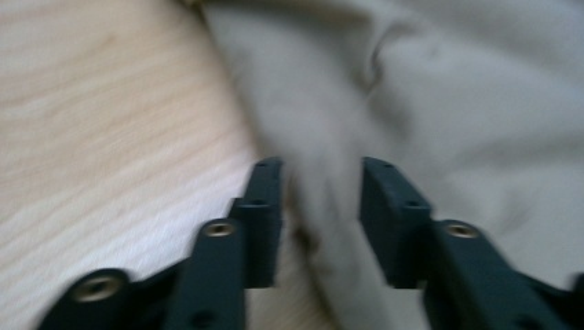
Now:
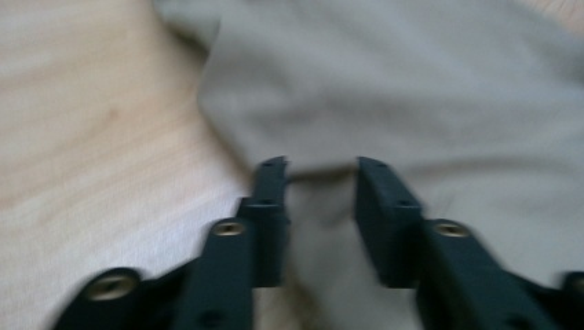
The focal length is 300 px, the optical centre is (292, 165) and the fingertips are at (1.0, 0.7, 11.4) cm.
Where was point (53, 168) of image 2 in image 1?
[56, 78]
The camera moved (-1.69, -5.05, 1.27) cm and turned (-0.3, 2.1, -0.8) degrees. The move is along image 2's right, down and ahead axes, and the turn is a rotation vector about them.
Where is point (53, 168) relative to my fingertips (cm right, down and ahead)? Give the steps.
Same point in image 1: (56, 78)
Lens distortion: small
Without the rotation = (56, 78) rotated by (0.3, -2.1, 0.8) degrees = (39, 70)
Parallax in y = 70 - 168 = -98 px
Pixels from centre = 70 - 165 = -95 px
Depth = (focal length * move down - pixels from centre * move ahead) / parallax = (300 * (-5.05) - (-95) * 1.27) / (-98) = (-1515 - (-120.65)) / (-98) = -1394.35 / (-98) = 14.2 cm
Right of the camera = (x - centre x) * depth / focal length = (53 - 292) * 14.2 / 300 = -11.3 cm
Down from the camera = (y - centre y) * depth / focal length = (168 - 165) * 14.2 / 300 = 0.1 cm
From the fingertips = (right, down, depth) - fingertips = (-11.3, 0.1, 14.2) - (1.0, 0.7, 11.4) = (-12.3, -0.6, 2.8) cm
Between the fingers? no
